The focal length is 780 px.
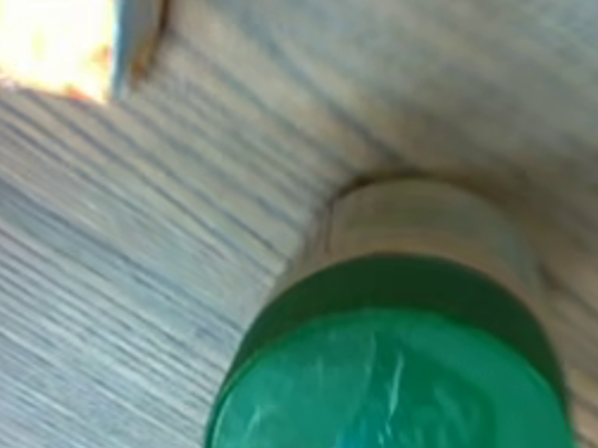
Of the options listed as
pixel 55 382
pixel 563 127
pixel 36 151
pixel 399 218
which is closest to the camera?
pixel 399 218

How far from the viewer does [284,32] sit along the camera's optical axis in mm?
195

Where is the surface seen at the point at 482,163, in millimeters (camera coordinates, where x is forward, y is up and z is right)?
(194, 16, 47)

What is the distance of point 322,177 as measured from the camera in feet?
0.67

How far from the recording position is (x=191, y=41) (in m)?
0.20

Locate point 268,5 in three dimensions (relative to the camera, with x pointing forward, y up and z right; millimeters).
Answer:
(193, 51, -6)

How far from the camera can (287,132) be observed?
0.662 ft

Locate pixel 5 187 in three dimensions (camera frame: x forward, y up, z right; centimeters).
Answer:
(22.2, 0.9, -7.5)

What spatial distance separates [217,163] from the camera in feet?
0.68

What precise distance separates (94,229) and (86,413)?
0.06 m

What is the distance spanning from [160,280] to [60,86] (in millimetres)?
61

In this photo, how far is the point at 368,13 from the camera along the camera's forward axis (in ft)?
0.62

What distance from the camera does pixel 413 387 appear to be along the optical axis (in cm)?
12.4

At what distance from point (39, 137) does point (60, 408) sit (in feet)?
0.27

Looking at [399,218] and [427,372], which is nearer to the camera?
[427,372]

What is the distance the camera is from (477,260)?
14.3cm

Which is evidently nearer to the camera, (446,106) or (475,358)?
(475,358)

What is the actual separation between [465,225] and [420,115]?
0.132 ft

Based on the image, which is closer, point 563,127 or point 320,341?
point 320,341

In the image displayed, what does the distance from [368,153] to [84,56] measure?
0.07 metres

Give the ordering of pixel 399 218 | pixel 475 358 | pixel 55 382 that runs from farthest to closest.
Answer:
pixel 55 382
pixel 399 218
pixel 475 358

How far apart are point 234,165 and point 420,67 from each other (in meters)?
0.05

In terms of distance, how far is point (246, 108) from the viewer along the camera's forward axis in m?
0.20
